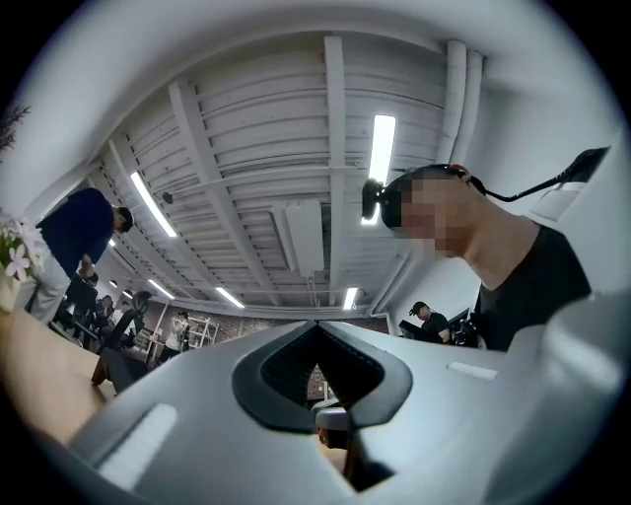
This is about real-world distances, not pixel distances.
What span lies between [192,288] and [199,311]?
89.1 centimetres

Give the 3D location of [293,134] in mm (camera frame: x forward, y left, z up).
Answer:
(1494, 253, 1371)

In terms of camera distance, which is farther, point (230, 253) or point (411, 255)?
point (230, 253)

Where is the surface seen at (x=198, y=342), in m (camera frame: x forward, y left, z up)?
(3.226, 3.348, -2.683)

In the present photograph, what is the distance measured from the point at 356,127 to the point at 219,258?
360.8cm

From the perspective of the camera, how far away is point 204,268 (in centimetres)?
328.6

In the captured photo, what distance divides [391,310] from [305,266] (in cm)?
300.6

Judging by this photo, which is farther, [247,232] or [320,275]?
[320,275]

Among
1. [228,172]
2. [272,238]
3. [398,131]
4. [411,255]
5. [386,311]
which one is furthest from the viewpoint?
[386,311]

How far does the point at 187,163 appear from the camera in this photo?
163.1 centimetres

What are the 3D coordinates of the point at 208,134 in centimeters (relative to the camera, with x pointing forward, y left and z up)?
(139.9, 138.8, 151.3)

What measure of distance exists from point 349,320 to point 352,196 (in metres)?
3.37

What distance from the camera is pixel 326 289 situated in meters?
3.68

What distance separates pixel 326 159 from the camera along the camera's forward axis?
1.70 meters

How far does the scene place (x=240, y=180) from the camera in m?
1.89

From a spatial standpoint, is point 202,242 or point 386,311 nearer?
point 202,242

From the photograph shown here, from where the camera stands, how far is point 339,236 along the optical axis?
2220mm

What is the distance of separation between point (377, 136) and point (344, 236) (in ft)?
5.66

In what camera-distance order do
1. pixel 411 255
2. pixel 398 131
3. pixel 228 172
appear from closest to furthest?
pixel 398 131, pixel 228 172, pixel 411 255

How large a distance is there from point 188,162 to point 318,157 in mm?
1935

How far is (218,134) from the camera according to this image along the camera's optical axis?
1429 mm

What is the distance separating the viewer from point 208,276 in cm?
342.7

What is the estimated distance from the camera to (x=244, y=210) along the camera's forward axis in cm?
226.2
